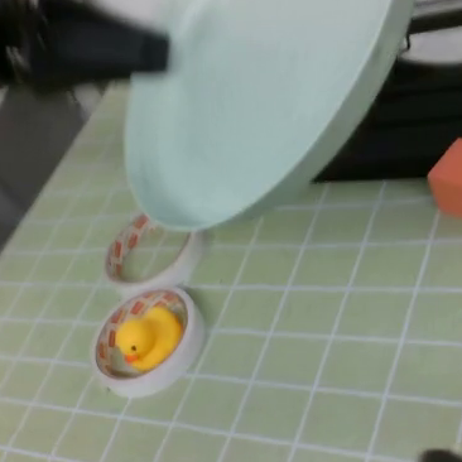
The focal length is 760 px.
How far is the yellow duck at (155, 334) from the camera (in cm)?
57.0
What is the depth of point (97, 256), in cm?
69.1
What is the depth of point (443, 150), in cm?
53.2
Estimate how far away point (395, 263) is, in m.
0.528
